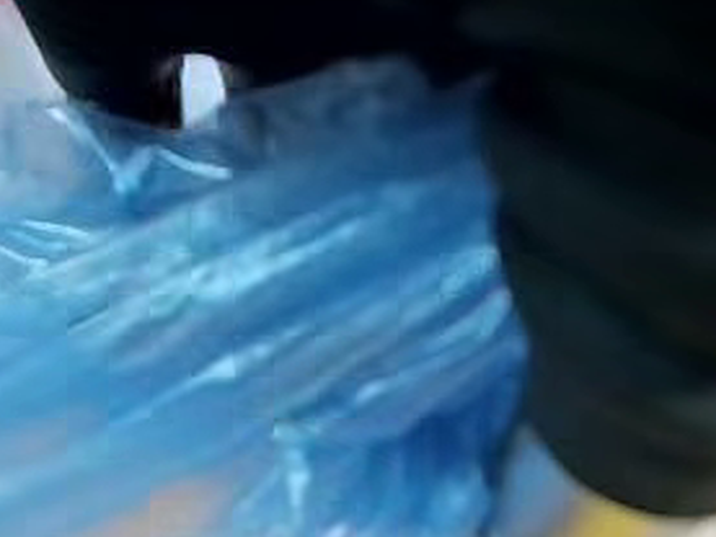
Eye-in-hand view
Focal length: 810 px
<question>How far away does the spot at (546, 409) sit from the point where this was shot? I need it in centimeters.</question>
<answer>~7.9 centimeters</answer>
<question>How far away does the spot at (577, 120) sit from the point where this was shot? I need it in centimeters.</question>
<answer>~6.1 centimeters</answer>
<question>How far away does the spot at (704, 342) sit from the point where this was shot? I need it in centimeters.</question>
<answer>~6.0 centimeters</answer>
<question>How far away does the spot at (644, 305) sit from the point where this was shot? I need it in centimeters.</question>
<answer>~6.2 centimeters</answer>
